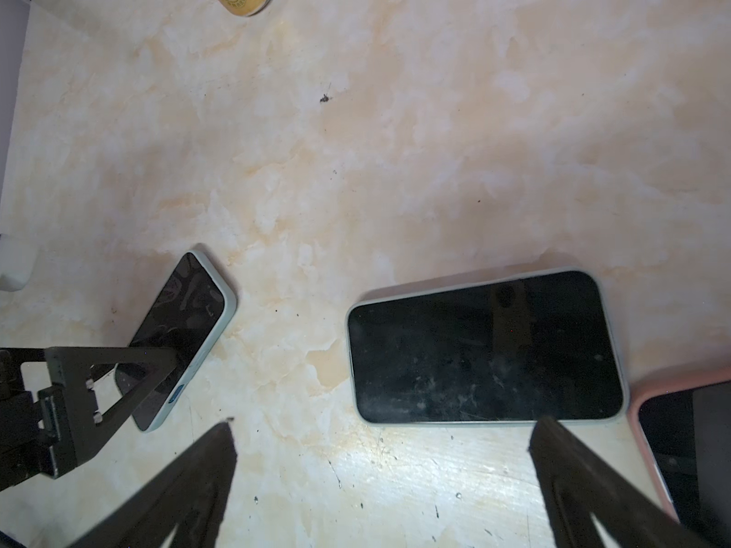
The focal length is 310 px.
1. For someone facing the lens head-on, which arm, right or left, would have to reach across their body to touch the phone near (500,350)?
right
2. To keep the phone in view, which half of the photo should you cover, the left or right?
left
